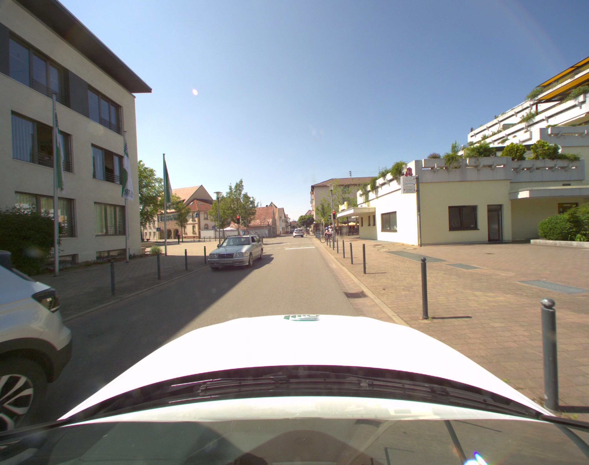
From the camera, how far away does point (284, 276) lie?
23.8ft

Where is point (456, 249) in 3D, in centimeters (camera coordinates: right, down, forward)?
(810, 91, 1131)

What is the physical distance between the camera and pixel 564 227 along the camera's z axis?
11.3 meters

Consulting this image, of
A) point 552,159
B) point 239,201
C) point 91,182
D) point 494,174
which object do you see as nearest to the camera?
point 91,182

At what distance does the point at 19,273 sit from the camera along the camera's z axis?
1850mm

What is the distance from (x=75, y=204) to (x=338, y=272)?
1365 centimetres

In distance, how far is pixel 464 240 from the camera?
13.8m

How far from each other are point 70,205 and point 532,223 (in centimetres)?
2774

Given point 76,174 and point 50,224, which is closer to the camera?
point 50,224

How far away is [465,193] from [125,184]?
19.8 m

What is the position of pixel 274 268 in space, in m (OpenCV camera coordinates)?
(-0.97, 1.47, 8.83)

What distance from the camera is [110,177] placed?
14899 millimetres

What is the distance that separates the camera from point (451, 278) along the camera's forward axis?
19.2ft

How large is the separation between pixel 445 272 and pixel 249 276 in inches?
239

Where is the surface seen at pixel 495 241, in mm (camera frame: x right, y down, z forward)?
(12583, 635, 14083)

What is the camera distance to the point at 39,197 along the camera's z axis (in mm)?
9880

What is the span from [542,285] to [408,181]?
31.1ft

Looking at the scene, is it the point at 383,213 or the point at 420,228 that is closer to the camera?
the point at 420,228

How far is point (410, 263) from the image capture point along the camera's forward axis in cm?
815

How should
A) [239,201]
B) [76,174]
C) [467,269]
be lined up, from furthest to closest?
[239,201] → [76,174] → [467,269]

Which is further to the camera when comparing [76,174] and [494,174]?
[494,174]

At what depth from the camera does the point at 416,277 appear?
6.24m

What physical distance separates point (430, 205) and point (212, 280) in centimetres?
1318
